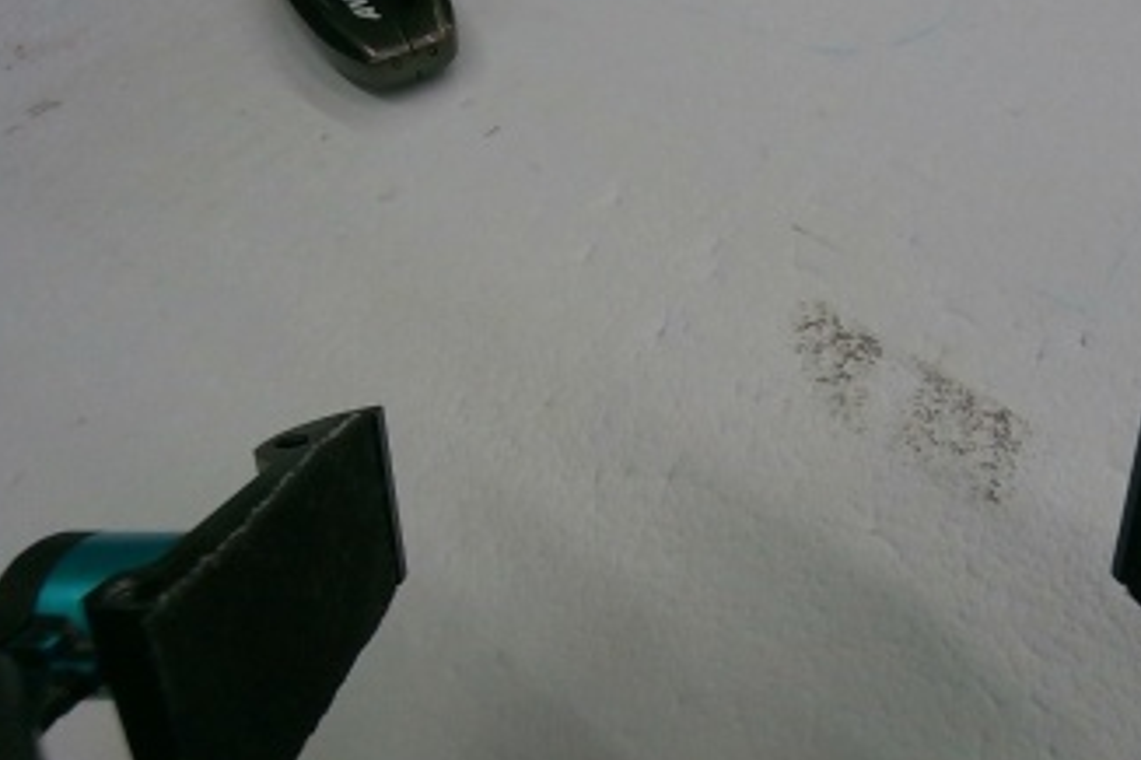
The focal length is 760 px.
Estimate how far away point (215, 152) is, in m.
0.194
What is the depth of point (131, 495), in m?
0.141
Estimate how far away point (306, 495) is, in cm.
7.5
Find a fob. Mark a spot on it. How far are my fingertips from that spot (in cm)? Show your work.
Where the fingertips would meet: at (734, 449), depth ≈ 11.2 cm
Fob: at (369, 26), depth ≈ 19.7 cm
Forward = object depth − fingertip depth = 19.7 − 11.2 = 8.5 cm
Right of the fingertips ≈ -8.9 cm
Down from the fingertips ≈ -10.5 cm
Straight-line distance = √(forward² + right² + down²) = √(8.5² + (-8.9)² + (-10.5)²) = 16.2 cm
